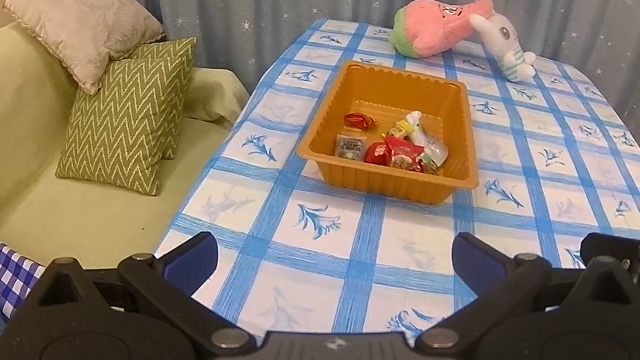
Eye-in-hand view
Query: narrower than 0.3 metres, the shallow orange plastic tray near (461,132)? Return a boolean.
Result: true
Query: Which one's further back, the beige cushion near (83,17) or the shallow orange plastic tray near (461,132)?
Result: the beige cushion
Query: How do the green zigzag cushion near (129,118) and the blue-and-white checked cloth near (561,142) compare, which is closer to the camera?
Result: the blue-and-white checked cloth
